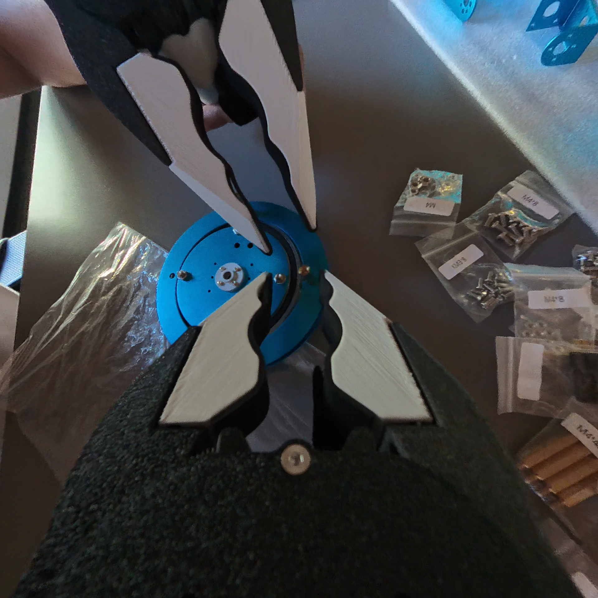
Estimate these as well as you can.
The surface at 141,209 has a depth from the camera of 24 cm.
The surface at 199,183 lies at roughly 12 cm from the camera.
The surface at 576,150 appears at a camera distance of 17 cm.
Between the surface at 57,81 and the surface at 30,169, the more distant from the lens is the surface at 30,169.
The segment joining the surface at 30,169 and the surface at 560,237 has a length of 255 cm.
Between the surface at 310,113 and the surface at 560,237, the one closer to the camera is the surface at 560,237.
